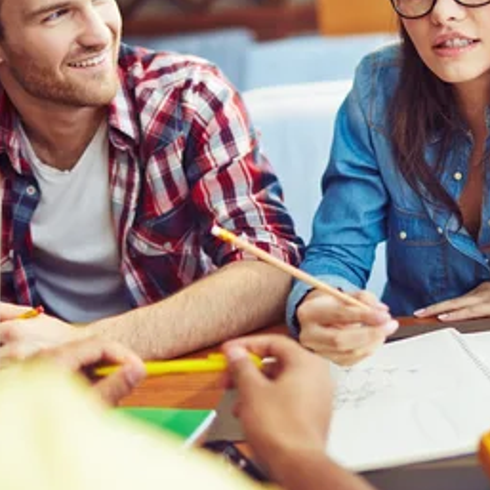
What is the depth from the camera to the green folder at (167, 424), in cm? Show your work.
Edge pixels: (116, 409), (216, 414)
Real span parallel to the image plane ≈ 5.4 cm
Span in pixels = sqrt((216 - 116)^2 + (414 - 409)^2) = 100 px
Focal length ≈ 1050 px
Depth = focal length * real span / span in pixels = 1050 * 5.4 / 100 = 56.7 cm
